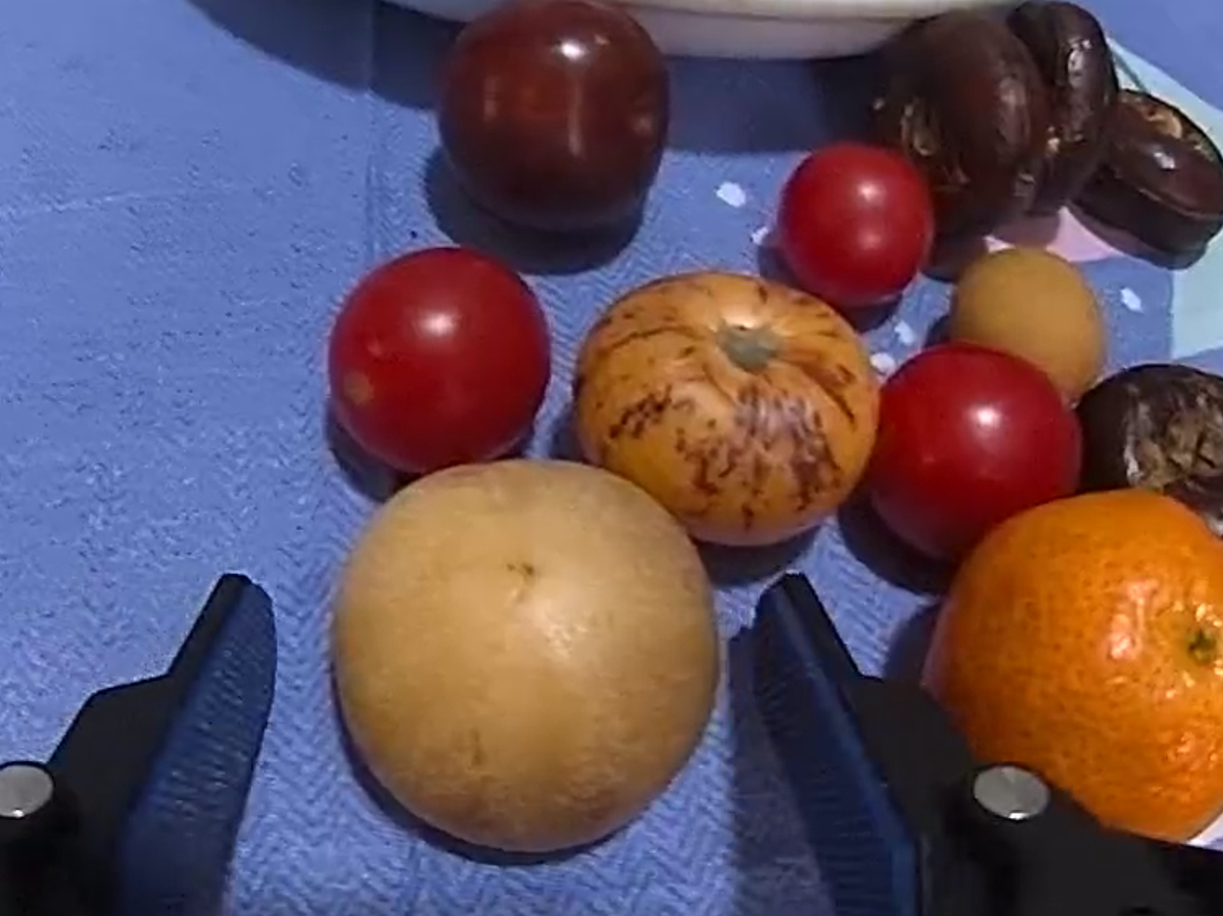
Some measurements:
| width (the big tan round fruit located at (529, 654)) (centimeters) | 4.1 |
| distance the big tan round fruit located at (529, 654) to the orange located at (1099, 646) (centimeters) | 6.0 |
